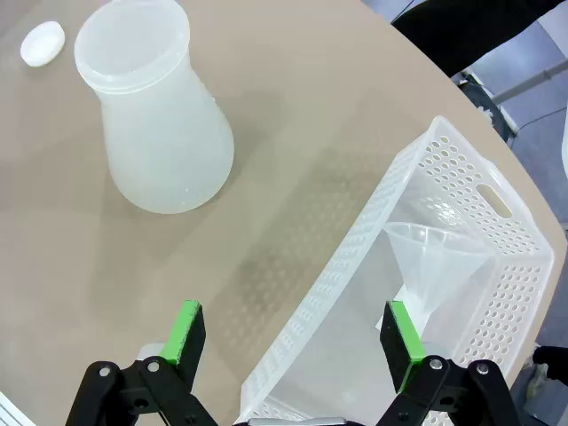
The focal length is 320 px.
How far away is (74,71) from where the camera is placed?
24.2 centimetres

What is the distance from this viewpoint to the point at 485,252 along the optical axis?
321mm

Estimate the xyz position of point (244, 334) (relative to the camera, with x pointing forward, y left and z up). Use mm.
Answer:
(257, 35, -97)

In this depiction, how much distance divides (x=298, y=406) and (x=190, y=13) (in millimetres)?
399

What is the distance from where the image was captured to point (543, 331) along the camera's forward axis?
4.871ft

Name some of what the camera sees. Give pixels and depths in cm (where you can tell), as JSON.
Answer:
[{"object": "clear funnel", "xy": [439, 257]}, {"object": "translucent conical flask", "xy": [161, 133], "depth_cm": 14.4}]

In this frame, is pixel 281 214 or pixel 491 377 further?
pixel 281 214

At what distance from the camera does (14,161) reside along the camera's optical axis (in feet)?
0.733

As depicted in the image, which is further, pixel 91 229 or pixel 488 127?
pixel 488 127

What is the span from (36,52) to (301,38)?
28.3 centimetres

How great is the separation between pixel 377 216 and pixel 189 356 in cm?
15.9

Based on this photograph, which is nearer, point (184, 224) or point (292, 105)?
point (184, 224)

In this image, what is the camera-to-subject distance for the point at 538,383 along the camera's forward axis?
123.9 cm

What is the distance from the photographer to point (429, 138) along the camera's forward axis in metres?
0.230

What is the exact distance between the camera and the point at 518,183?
0.350m

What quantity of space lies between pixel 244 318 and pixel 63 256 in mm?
169

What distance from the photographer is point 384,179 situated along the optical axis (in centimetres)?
28.5

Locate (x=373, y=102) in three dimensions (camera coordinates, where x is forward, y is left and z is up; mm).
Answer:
(303, -89, 119)
